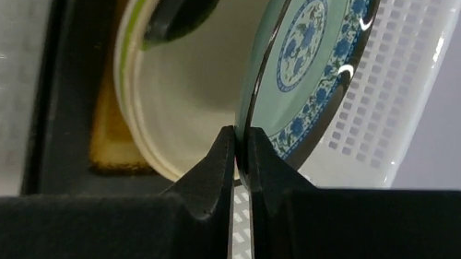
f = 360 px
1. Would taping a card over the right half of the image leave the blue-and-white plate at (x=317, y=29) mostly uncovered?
no
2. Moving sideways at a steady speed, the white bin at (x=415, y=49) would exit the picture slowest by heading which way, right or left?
left
